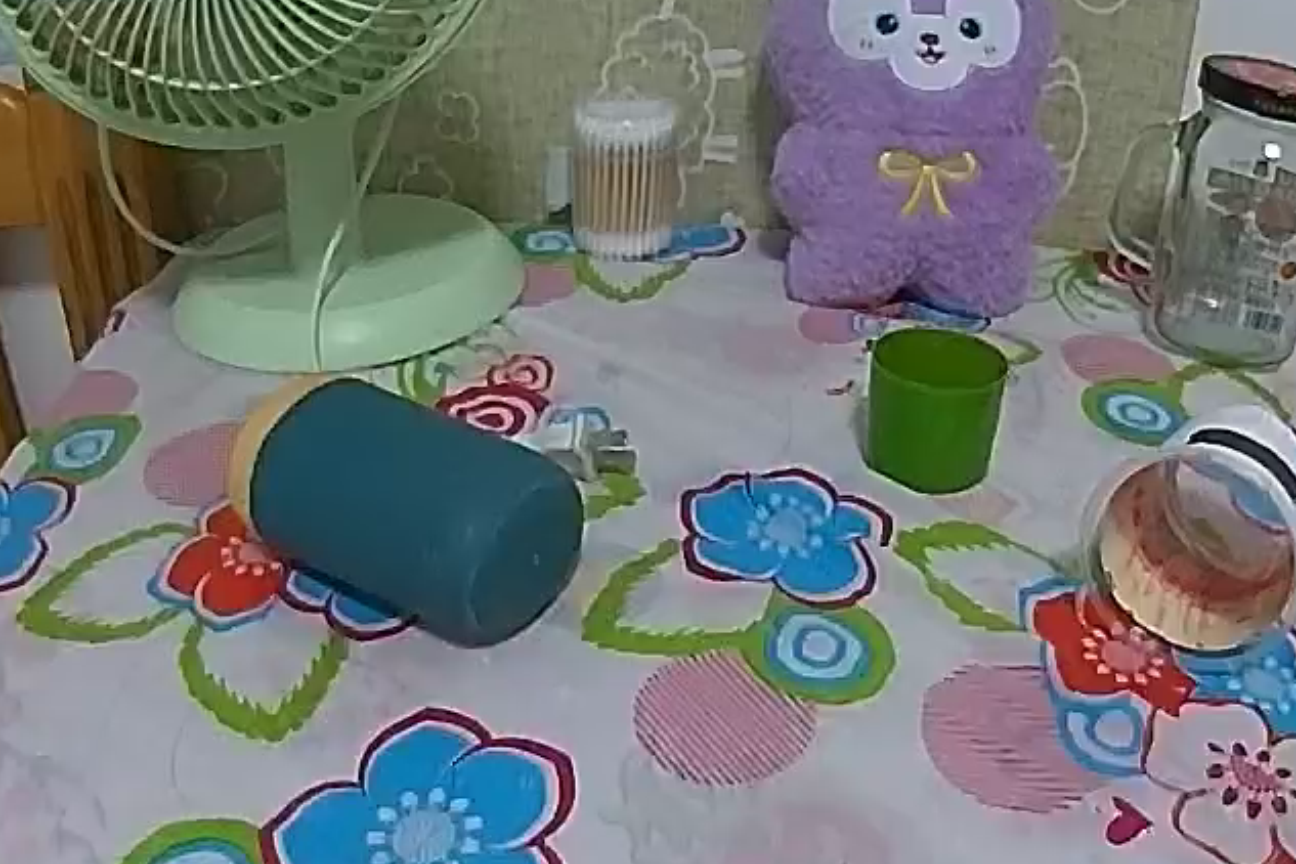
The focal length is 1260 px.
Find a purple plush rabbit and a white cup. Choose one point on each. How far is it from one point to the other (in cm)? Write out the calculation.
Purple plush rabbit: at (916, 103), depth ~ 55.2 cm
White cup: at (1202, 533), depth ~ 40.4 cm
Offset across the image ~ 21.4 cm
Depth offset = 55.2 - 40.4 = 14.8 cm
Straight-line distance = sqrt(offset across the image**2 + depth offset**2) = sqrt(21.4**2 + 14.8**2) = 26.0 cm
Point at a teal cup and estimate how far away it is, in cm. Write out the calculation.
Position in the image: (418, 512)
Edge pixels: (363, 605), (443, 415)
Apparent size = sqrt((443 - 363)**2 + (605 - 415)**2) = 206 px
True size ~ 6.6 cm
Depth = focal length * true size / apparent size = 1260 * 6.6 / 206 = 40.4 cm
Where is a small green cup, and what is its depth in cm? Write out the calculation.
Position in the image: (936, 404)
Edge pixels: (862, 399), (1000, 422)
Apparent size = sqrt((1000 - 862)**2 + (422 - 399)**2) = 140 px
True size ~ 5.2 cm
Depth = focal length * true size / apparent size = 1260 * 5.2 / 140 = 46.8 cm
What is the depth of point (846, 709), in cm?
37.8
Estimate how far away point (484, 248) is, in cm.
58.9
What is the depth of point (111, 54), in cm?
39.9
